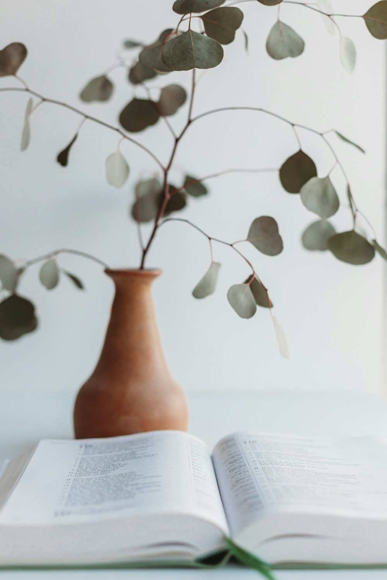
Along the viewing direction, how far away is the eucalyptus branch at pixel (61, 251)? 100.2 cm.
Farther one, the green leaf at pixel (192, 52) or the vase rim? The vase rim.
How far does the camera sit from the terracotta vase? 89.9 cm.
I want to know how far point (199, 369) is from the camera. 121.0 cm.
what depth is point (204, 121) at 117.5 cm.
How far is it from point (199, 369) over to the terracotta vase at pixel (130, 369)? 32.2 cm.
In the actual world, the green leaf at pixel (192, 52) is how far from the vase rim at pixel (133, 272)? 25.2 cm.
